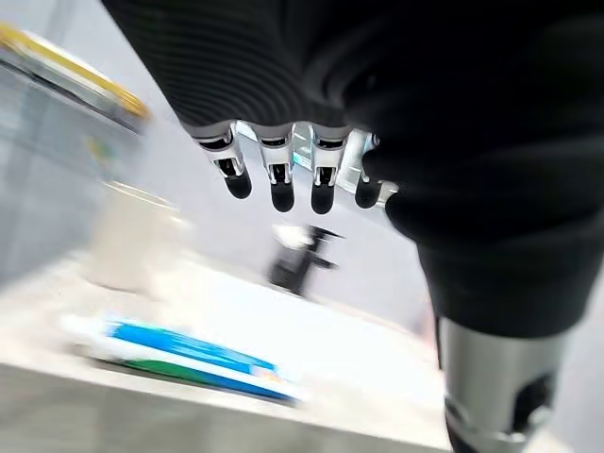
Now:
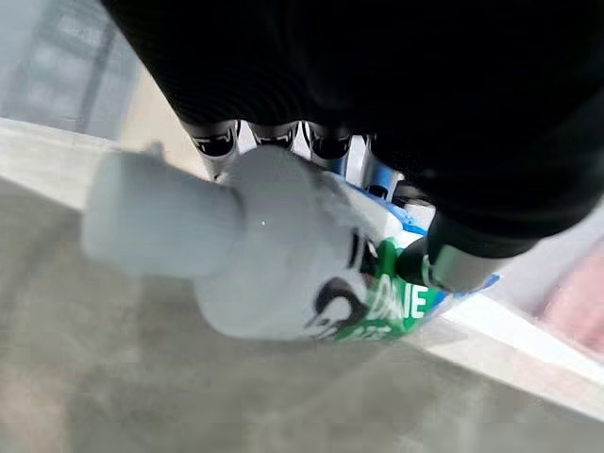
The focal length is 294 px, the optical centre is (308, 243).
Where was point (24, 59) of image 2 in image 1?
out of view
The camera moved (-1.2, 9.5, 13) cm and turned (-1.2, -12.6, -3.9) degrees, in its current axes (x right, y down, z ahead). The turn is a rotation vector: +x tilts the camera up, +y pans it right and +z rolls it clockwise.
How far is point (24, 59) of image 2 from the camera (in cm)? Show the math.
In image 1: out of view, so can't triangulate
Estimated depth: about 53.9 cm
